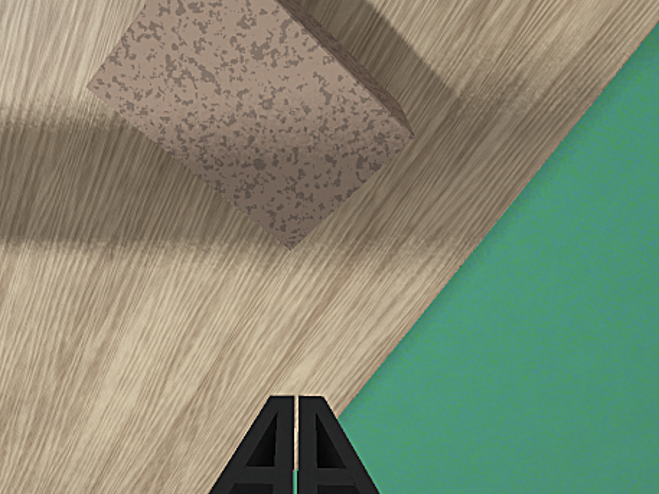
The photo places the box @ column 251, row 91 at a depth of 22cm.
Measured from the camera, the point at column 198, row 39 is 21cm away.
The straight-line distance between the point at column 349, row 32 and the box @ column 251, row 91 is 7cm.
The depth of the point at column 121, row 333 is 35cm.
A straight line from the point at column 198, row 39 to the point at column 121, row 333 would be 21cm long.
